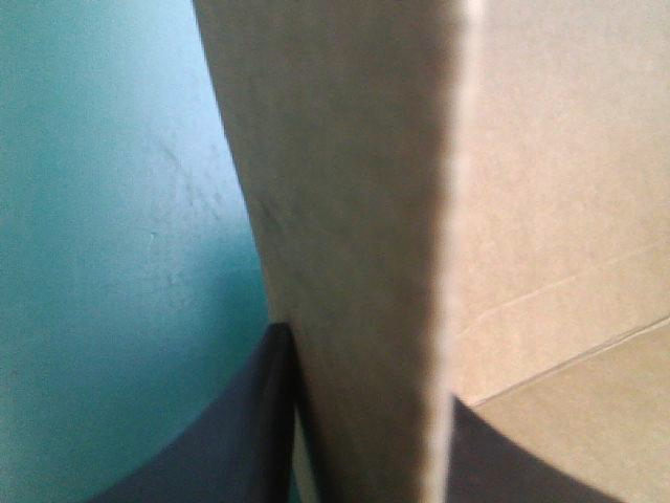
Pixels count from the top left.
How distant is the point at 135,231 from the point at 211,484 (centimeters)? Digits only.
25.5
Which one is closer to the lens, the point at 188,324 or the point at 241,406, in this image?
point at 241,406
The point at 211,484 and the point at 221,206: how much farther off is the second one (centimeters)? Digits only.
25.1
